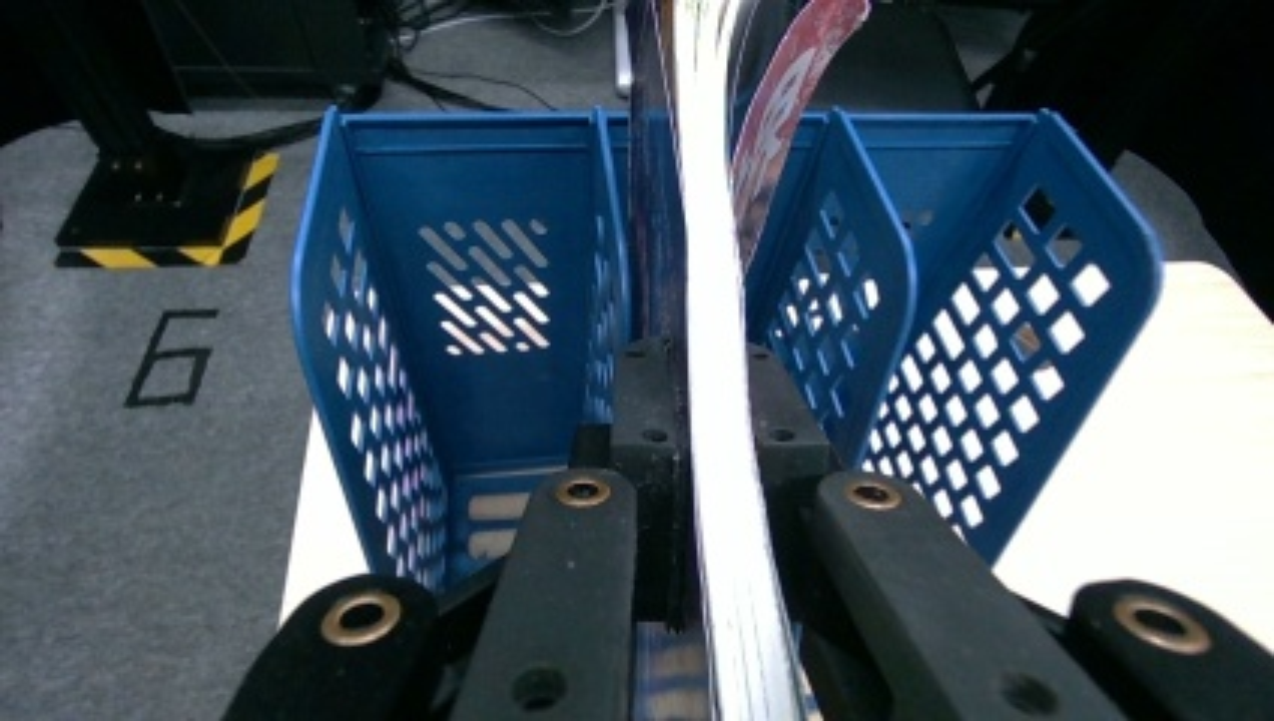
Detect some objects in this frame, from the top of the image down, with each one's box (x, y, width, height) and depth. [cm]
black metal stand: [6, 0, 267, 267]; 133.8 cm
blue plastic basket: [291, 114, 866, 475]; 29.9 cm

